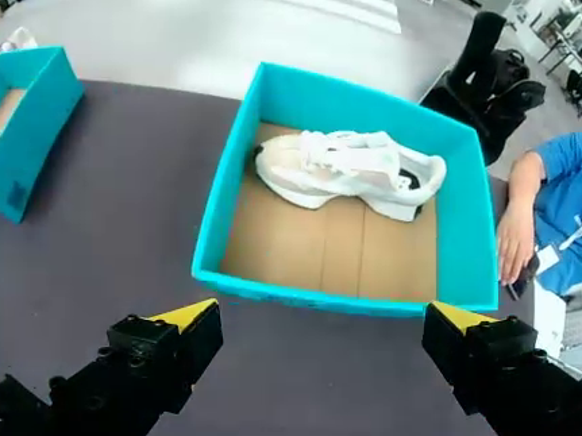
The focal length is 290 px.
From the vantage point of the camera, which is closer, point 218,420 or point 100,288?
point 218,420

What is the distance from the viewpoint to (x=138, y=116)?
0.458 metres

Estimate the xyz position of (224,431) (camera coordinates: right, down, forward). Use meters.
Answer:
(-0.104, 0.304, 0.314)

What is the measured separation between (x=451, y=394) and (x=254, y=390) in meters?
0.334

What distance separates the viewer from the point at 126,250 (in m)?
0.381

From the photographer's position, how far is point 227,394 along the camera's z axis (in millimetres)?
336

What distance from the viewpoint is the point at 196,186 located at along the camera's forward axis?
1.418ft

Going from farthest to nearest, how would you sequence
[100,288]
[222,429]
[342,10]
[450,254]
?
[342,10], [450,254], [100,288], [222,429]

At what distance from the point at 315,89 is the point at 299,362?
397 millimetres

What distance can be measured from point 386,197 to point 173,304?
1.130 ft

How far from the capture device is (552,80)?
2.759 m

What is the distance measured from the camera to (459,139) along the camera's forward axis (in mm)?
418

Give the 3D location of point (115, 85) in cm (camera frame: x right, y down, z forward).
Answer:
(-38.5, -27.1, 47.5)

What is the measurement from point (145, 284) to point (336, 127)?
1.301ft

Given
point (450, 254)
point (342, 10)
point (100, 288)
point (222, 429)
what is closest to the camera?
point (222, 429)

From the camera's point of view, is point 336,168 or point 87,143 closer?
point 336,168

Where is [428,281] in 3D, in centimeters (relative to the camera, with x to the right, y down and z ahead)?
(23.0, 11.1, 43.3)

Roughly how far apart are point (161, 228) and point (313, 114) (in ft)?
0.991

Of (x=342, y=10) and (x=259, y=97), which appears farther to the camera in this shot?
(x=342, y=10)

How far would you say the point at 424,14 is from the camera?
2368mm

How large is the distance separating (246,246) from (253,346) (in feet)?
0.472

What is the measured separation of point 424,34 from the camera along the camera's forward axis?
7.046 feet

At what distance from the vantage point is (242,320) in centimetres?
37.7
